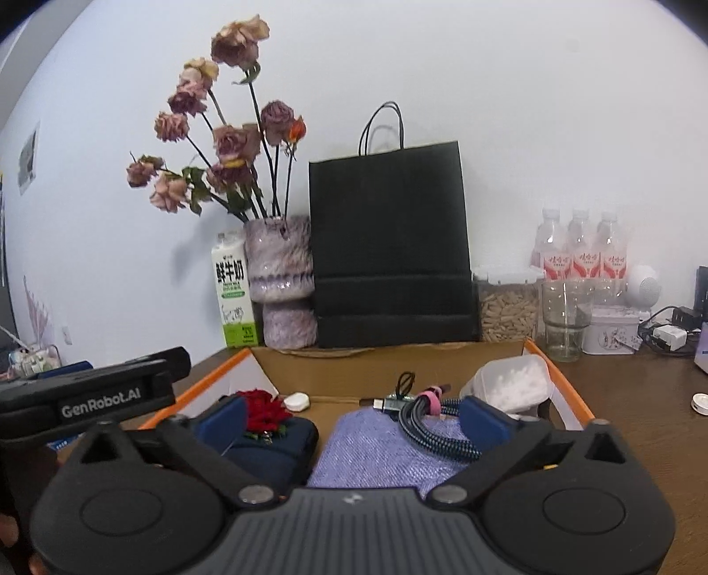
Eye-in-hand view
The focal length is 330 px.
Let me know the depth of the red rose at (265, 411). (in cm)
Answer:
Roughly 24.5 cm from the viewpoint.
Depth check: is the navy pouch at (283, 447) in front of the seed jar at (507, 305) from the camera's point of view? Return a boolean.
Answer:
true
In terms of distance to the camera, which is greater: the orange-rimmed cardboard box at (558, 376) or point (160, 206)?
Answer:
Point (160, 206), I'd say.
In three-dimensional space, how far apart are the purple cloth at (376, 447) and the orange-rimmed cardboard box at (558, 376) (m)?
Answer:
Straight line: 0.163 m.
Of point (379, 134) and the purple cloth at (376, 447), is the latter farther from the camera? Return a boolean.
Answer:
false
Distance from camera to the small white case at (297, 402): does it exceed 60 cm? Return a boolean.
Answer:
false
